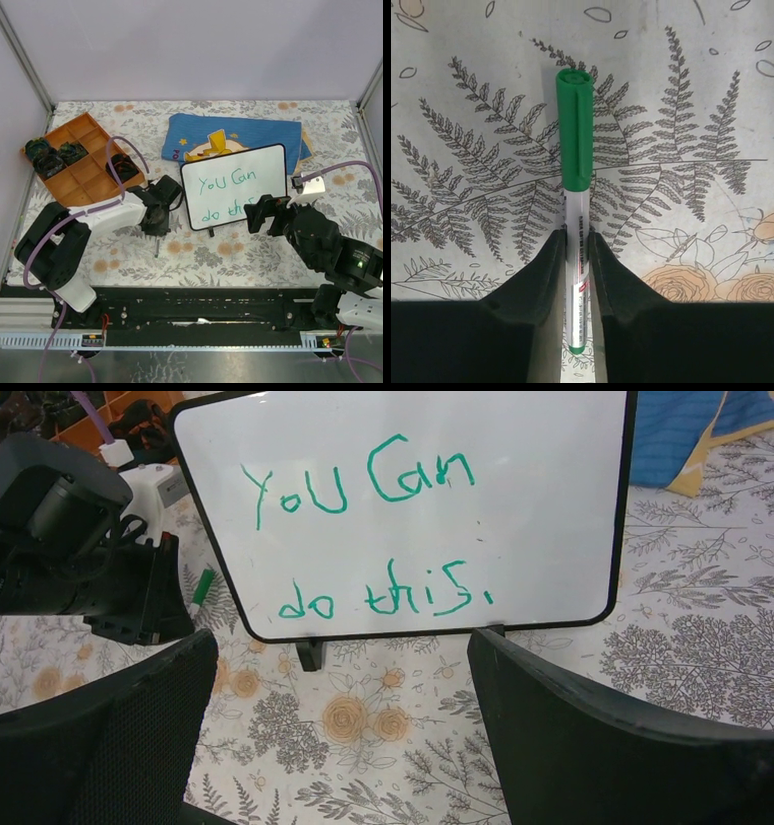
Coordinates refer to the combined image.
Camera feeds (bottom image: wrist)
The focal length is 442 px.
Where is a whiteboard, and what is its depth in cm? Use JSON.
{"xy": [522, 460], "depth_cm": 27.6}
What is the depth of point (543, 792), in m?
0.096
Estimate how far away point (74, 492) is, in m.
0.246
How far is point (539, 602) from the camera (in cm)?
32.7
